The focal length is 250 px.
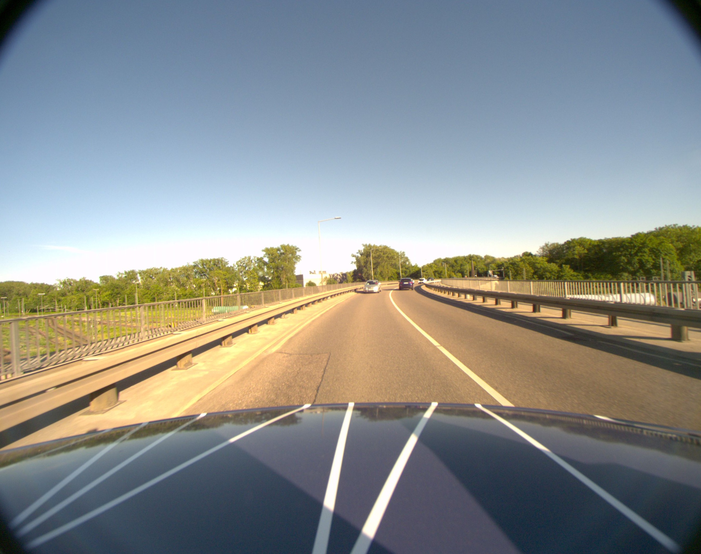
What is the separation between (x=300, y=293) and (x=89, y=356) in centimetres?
1466

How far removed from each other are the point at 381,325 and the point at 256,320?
4205 mm

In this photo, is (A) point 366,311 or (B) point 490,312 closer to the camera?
(B) point 490,312

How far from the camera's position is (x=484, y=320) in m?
9.06

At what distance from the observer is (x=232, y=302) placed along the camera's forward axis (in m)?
10.8

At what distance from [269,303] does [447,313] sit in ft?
32.4

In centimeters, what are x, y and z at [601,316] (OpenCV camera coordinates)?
(613, 90, 603)

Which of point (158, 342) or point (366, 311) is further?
point (366, 311)

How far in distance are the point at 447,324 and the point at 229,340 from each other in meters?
6.63

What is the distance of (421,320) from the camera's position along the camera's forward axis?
30.5ft

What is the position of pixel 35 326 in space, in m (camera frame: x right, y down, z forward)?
(-5.57, 0.82, 4.34)

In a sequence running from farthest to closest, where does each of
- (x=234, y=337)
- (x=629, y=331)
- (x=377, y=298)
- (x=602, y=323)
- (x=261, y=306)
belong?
(x=377, y=298) > (x=261, y=306) > (x=602, y=323) > (x=629, y=331) > (x=234, y=337)

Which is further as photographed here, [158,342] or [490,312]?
[490,312]

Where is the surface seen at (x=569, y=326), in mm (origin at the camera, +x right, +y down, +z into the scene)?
(6197, 1316, 7001)

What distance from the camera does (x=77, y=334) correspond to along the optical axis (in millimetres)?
5000

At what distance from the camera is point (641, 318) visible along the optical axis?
205 inches

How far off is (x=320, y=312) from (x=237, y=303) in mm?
3878

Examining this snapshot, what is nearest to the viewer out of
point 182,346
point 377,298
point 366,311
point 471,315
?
point 182,346

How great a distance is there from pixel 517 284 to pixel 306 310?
489 inches

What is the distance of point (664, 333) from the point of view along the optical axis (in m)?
5.71

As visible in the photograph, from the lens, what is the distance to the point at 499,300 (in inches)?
422

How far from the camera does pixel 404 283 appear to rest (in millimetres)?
29398

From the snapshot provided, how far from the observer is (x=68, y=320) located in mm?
4830
